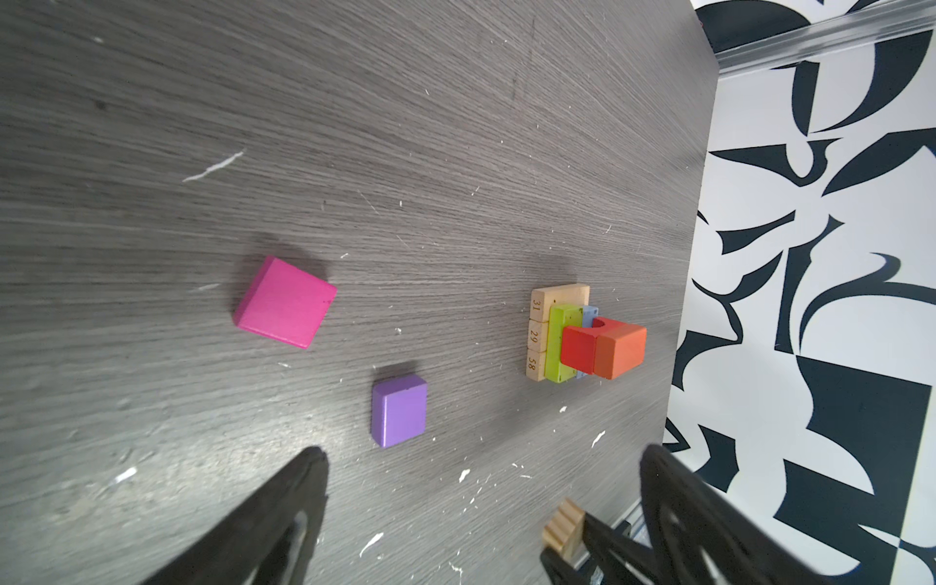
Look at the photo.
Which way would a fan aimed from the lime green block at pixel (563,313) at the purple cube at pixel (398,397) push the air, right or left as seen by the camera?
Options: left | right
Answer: left
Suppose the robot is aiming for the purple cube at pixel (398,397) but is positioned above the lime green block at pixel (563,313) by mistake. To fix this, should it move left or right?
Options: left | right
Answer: left
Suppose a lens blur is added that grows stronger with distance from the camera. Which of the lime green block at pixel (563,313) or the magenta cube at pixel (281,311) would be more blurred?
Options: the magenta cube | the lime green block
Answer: the lime green block
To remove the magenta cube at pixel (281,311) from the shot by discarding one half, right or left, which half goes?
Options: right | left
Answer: left
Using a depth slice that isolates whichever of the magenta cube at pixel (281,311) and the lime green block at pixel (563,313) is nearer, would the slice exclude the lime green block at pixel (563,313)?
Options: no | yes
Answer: yes
